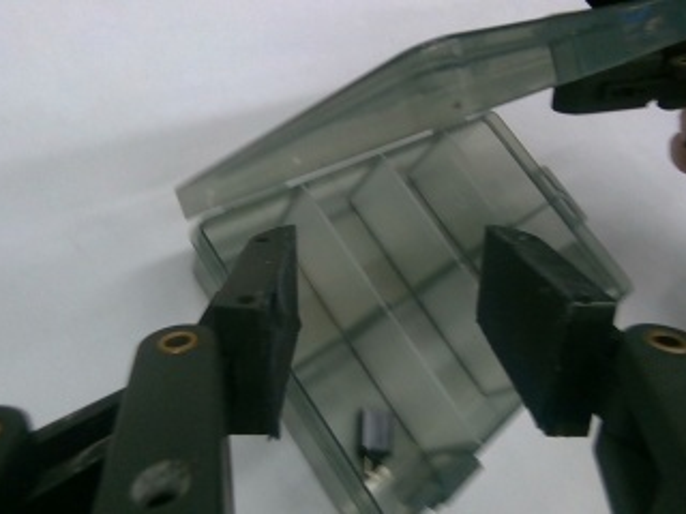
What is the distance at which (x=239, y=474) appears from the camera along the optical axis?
0.177 m

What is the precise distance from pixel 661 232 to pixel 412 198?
26.1 cm

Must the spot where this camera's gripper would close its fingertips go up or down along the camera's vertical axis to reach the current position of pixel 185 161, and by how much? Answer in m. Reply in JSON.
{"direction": "up", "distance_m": 0.054}

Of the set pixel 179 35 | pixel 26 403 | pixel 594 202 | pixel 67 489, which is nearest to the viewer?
pixel 67 489

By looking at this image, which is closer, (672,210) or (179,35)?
(179,35)

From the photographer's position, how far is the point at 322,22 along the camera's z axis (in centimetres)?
31.8

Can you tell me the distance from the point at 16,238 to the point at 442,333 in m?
0.196

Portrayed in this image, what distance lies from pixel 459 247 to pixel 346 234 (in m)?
0.070

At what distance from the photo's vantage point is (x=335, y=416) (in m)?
0.201

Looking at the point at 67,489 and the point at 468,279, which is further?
the point at 468,279

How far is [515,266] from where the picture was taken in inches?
3.43

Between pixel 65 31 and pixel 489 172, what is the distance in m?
0.243

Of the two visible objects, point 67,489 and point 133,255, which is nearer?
point 67,489

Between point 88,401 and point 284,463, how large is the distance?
0.254 ft

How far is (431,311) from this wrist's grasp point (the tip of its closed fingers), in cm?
13.4

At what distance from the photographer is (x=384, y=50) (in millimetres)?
331

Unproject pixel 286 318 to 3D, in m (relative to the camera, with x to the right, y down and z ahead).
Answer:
(-0.011, 0.012, 0.089)

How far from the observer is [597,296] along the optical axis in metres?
0.073

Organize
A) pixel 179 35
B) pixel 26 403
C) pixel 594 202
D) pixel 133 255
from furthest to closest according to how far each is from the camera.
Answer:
1. pixel 594 202
2. pixel 179 35
3. pixel 133 255
4. pixel 26 403

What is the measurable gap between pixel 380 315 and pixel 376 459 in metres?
0.062

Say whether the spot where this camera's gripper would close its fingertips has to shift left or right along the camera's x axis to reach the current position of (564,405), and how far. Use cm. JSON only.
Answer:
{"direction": "right", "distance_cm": 2.6}

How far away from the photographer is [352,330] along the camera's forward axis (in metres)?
0.212

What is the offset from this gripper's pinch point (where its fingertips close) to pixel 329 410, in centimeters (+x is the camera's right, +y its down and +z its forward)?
(-1.6, 6.0, 8.8)

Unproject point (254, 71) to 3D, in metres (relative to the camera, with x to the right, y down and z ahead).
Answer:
(-0.052, -0.110, 0.273)

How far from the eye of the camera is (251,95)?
0.264m

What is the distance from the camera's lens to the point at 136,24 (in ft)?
0.838

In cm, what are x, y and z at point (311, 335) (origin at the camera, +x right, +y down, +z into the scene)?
(-1.4, 3.6, 21.3)
